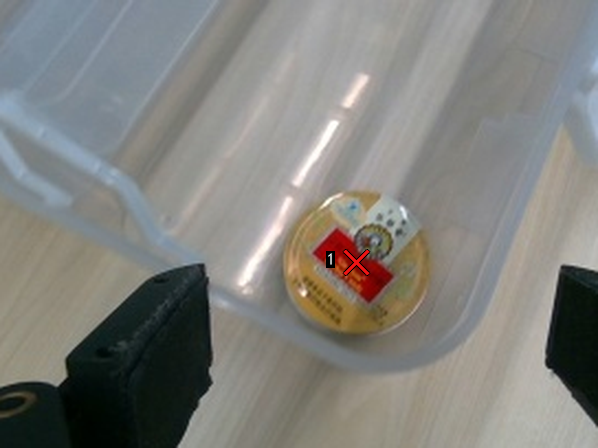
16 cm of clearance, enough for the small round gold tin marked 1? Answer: yes
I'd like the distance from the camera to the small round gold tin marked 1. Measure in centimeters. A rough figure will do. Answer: It's roughly 22 cm from the lens.
